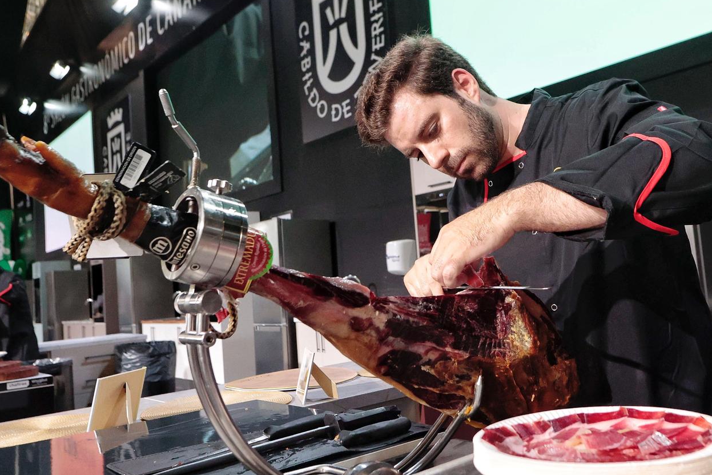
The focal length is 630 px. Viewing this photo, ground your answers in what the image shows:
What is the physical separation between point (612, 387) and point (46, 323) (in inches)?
382

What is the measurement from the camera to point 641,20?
2.74 m

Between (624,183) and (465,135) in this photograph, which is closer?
(624,183)

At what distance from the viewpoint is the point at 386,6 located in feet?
13.7

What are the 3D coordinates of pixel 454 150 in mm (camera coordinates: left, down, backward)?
(-222, -193, -1393)

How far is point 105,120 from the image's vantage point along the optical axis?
8.47m

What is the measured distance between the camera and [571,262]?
3.98 feet

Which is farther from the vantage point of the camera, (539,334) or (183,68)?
(183,68)

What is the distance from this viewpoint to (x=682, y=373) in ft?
3.74

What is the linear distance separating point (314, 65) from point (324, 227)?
125 cm

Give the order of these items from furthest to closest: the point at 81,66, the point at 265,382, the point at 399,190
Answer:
1. the point at 81,66
2. the point at 399,190
3. the point at 265,382

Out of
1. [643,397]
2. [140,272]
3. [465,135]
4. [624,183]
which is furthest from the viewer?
[140,272]

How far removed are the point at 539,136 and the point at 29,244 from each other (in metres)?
12.6

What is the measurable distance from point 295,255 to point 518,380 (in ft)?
13.0

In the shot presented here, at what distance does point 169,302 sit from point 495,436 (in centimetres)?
664

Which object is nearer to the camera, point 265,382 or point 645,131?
point 645,131

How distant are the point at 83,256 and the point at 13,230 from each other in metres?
13.7

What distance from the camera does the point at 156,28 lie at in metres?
7.06

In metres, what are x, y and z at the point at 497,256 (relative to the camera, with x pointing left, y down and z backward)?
(-0.31, 0.04, -1.35)

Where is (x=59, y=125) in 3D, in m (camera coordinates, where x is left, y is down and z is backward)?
(4.68, -1.77, -10.40)

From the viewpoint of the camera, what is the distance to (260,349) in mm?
4640

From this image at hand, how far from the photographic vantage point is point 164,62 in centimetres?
724

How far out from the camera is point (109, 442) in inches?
42.0
